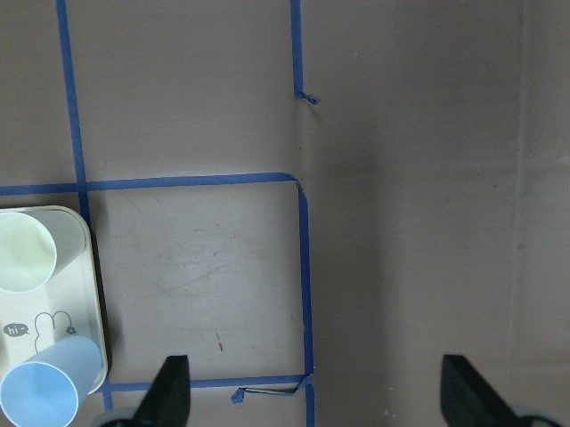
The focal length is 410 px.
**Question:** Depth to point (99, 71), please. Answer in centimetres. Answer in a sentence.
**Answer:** The scene depth at point (99, 71) is 43.1 cm.

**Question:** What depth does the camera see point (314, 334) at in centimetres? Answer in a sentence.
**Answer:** Point (314, 334) lies at roughly 47.8 cm from the camera.

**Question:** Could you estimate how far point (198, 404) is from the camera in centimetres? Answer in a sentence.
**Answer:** The range from the camera to point (198, 404) is 49.0 cm.

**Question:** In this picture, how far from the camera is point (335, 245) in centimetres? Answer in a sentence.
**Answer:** The camera is separated from point (335, 245) by 46.3 cm.

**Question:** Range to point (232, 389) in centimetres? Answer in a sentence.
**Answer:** Along the camera's viewing axis, point (232, 389) is 48.7 cm out.

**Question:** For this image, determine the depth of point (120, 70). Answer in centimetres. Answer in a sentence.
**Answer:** Point (120, 70) lies at roughly 43.1 cm from the camera.

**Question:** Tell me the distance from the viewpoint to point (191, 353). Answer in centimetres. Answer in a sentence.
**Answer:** Point (191, 353) is at a depth of 48.0 cm.

